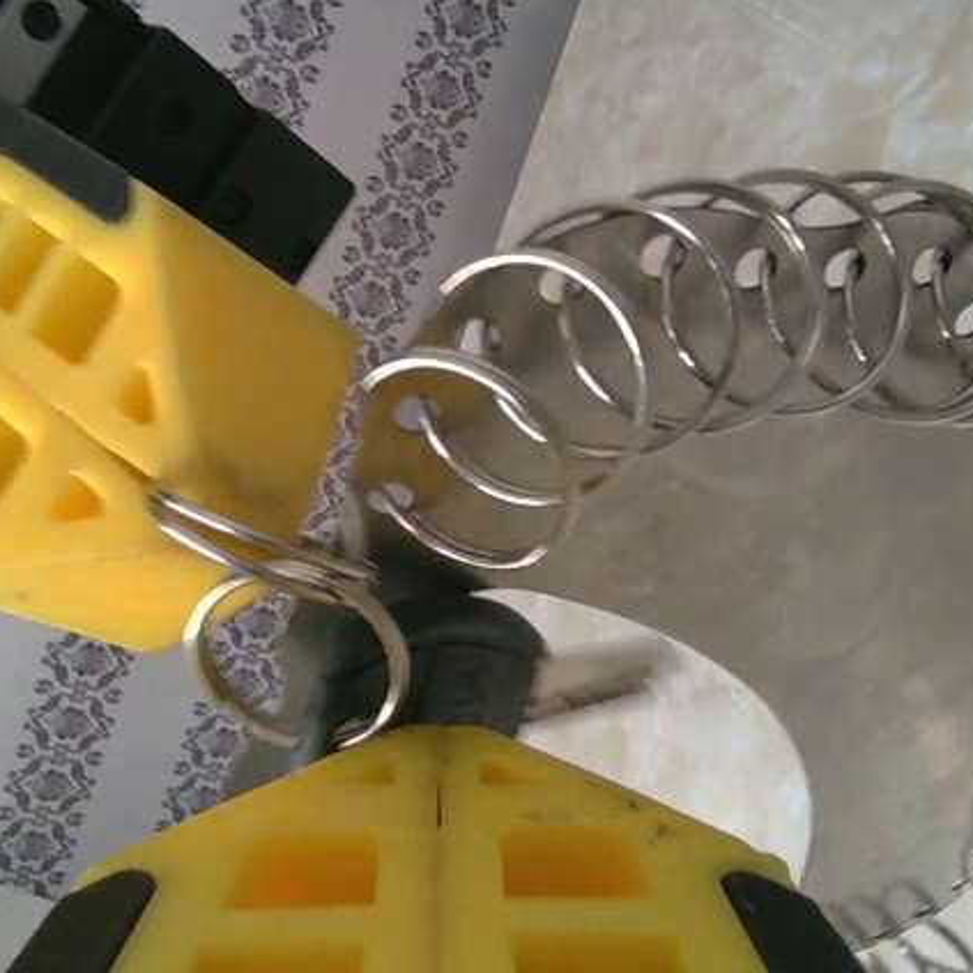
Operator here: in the gripper camera, should I jog up or down to aim at the tiny black-headed key at <454, 665>? -> Up.
